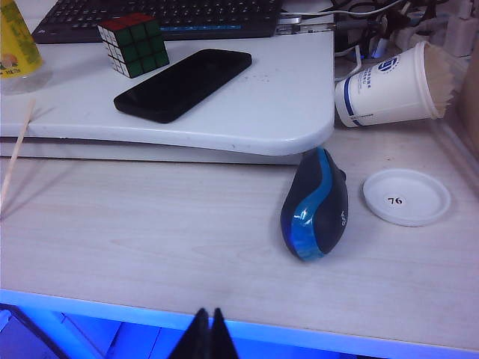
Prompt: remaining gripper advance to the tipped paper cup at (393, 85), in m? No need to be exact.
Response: 0.23m

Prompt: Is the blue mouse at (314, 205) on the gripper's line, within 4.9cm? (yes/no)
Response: No

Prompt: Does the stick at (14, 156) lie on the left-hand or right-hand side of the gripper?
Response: Left

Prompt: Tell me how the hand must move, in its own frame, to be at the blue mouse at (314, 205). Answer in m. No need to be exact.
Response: 0.06m to the right, 0.02m down, 0.12m forward

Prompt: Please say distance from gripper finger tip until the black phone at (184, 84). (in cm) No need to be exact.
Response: 30cm

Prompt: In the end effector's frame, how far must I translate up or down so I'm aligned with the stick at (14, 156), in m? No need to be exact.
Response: 0.04m down

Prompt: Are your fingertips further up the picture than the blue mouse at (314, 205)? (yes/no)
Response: No

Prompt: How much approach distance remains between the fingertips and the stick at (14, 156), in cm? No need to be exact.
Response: 26cm

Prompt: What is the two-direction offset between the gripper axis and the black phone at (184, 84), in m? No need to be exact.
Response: 0.05m to the left, 0.03m up

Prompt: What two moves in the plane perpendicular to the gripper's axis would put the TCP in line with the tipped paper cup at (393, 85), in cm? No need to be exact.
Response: 14cm to the right, 4cm up

